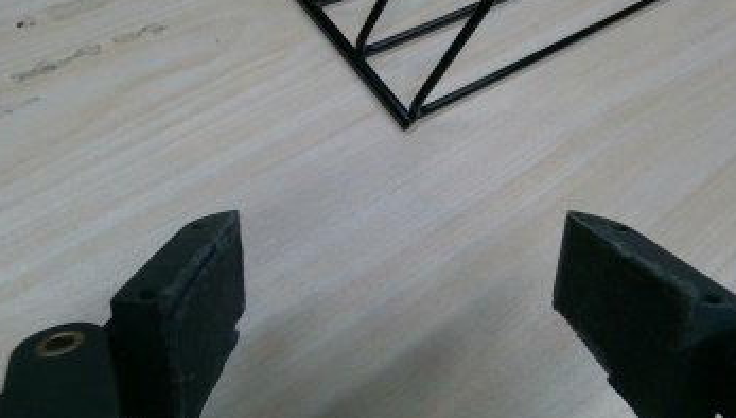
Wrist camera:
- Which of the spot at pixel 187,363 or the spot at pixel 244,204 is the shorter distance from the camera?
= spot at pixel 187,363
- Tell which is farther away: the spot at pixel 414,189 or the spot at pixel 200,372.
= spot at pixel 414,189
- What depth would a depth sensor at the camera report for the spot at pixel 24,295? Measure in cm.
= 12.1
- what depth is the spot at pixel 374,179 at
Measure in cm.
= 15.0
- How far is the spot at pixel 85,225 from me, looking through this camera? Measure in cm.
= 13.2
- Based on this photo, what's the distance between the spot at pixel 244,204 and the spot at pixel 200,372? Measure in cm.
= 7.3
